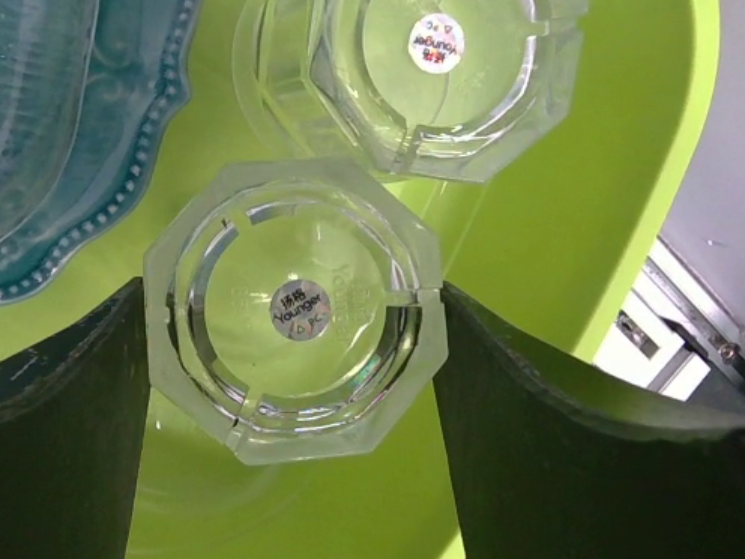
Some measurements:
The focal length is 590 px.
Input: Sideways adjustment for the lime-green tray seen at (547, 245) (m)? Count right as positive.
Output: 0.080
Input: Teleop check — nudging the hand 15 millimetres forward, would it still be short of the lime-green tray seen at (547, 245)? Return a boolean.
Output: true
